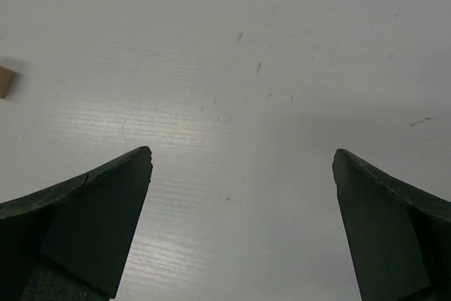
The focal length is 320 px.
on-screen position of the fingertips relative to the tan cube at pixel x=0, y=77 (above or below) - Below
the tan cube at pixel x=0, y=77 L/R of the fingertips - Left
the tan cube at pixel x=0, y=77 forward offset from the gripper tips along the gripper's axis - 14.1 centimeters
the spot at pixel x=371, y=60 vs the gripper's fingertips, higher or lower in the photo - Higher
